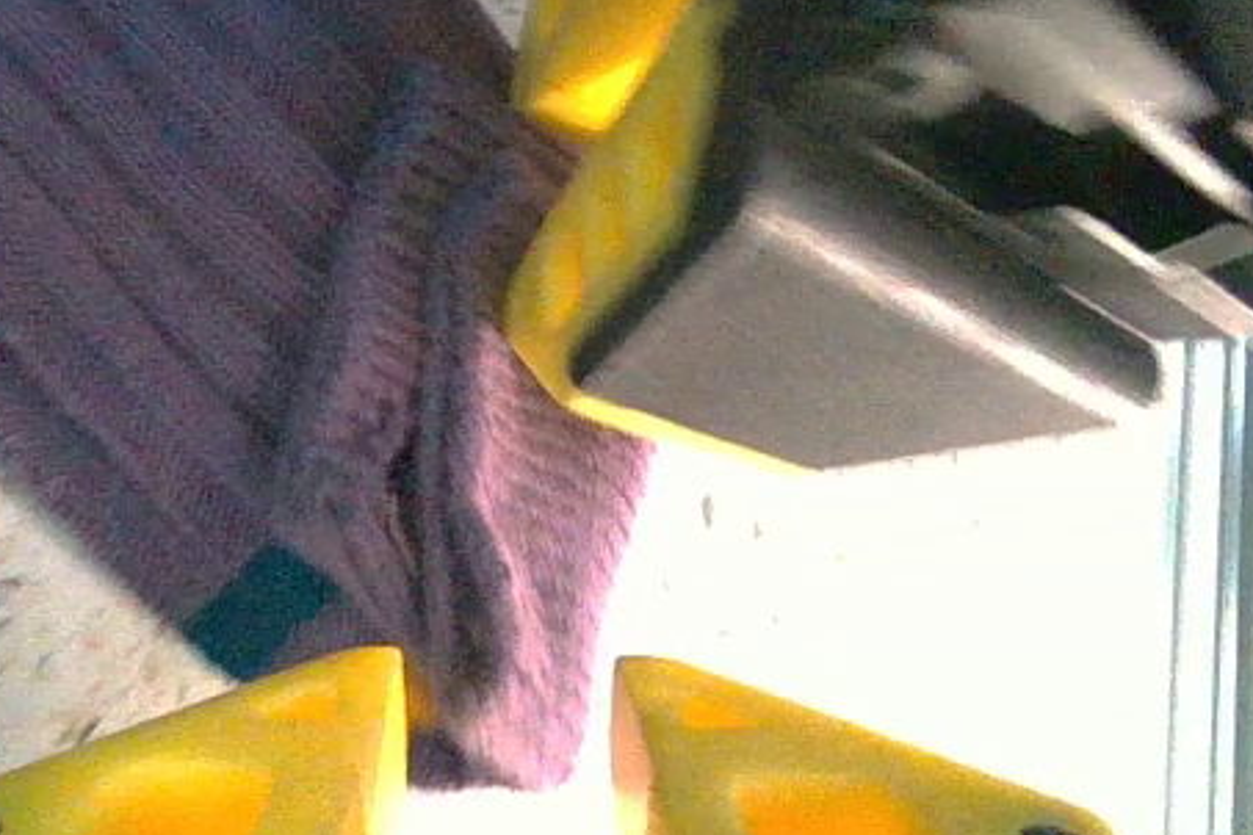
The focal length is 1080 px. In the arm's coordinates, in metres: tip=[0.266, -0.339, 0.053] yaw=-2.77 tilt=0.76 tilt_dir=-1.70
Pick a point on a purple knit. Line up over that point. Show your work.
Purple knit: at (109, 92)
Where the gripper would land: (353, 649)
Error right in the image ~ -0.033 m
Error up in the image ~ 0.067 m
Image right, in the arm's axes = (cos(yaw), sin(yaw)) = (cos(-2.77), sin(-2.77)) = (-0.932, -0.363)
Image up, in the arm's axes = (-sin(yaw), cos(yaw)) = (0.363, -0.932)
Move = error right * image right + error up * image up = -0.033 * (-0.932, -0.363) + 0.067 * (0.363, -0.932) = (0.055, -0.050) m
Goal = tip + move = (0.266, -0.339) + (0.055, -0.050) = (0.321, -0.389) m
Length of the move = sqrt(0.055**2 + (-0.050)**2) = 0.074 m
Lined up already (within 0.02 m)? 0.074 >= 0.02, so no
